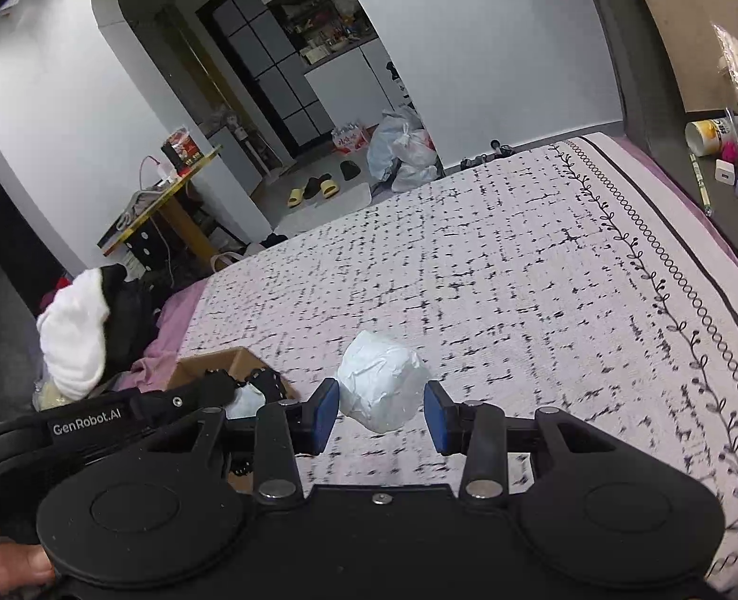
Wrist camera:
How far is the pink blanket near column 168, row 321 away from the white crumpled soft ball near column 381, row 390 in cm? -> 86.0 centimetres
How far is the black fabric near column 267, row 380 away from the spot at pixel column 487, row 62 in cm? -> 145.6 centimetres
How far is the spot at pixel column 618, row 174 away from the spot at pixel column 355, row 41 in cm? -> 257.0 centimetres
How far is the spot at pixel column 466, row 190 away from the spot at pixel column 622, row 307 in cm? -> 33.0 centimetres
How far is the spot at pixel column 381, row 316 away from the spot at pixel column 508, row 78 in cm? -> 129.5 centimetres
What's the camera depth reading for the pink blanket near column 168, row 321 in cm? -> 81.1 centimetres
